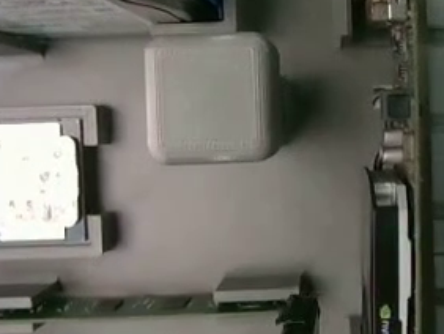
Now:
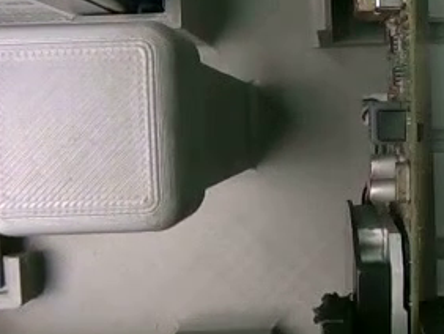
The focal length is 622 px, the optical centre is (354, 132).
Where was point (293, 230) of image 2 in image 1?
[318, 196]
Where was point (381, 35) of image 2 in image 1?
[388, 39]
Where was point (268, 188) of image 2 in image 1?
[296, 162]
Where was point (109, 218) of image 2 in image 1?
[230, 151]
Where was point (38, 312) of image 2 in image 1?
[113, 261]
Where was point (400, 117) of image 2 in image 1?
[406, 100]
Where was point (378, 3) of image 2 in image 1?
[390, 17]
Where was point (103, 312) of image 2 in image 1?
[164, 262]
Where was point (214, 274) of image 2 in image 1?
[254, 231]
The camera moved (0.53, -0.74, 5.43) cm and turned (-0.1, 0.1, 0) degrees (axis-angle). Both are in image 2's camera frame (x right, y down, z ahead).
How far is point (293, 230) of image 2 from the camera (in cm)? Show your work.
Match in image 1: (318, 196)
Lens distortion: small
Without the rotation = (318, 196) rotated by (0.1, -0.1, 0) degrees = (317, 195)
Parallax in y = 195 − 230 = -35 px
Pixels from centre = 195 − 132 = 63 px
Depth = (focal length × move down − pixels from centre × move ahead) ÷ parallax = (622 × (-0.74) − 63 × 5.43) ÷ (-35) = (-460.28 − 342.09) ÷ (-35) = -802.37 ÷ (-35) = 22.9 cm
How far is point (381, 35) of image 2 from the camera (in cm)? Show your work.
Match in image 1: (388, 39)
Lens distortion: small
Without the rotation = (388, 39) rotated by (0.1, -0.1, 0) degrees = (387, 38)
Parallax in x = 387 − 381 = 6 px, too small to triangulate
Depth by eye ≈ 22.0 cm
